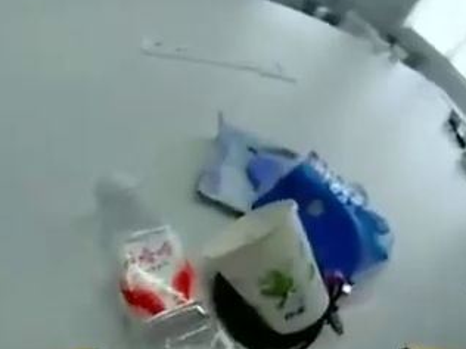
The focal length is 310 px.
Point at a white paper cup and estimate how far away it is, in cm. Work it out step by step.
Pixel: (264, 256)
Edge pixels: (233, 285), (313, 256)
Span in the image = √((313 − 233)² + (285 − 256)²) = 85 px
True span ≈ 5.8 cm
Depth = focal length × true span ÷ span in the image = 310 × 5.8 ÷ 85 = 21.2 cm
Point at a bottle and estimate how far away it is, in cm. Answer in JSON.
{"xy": [146, 252], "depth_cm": 18.2}
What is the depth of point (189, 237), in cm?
26.6
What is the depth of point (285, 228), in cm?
19.7
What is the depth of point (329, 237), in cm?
29.1
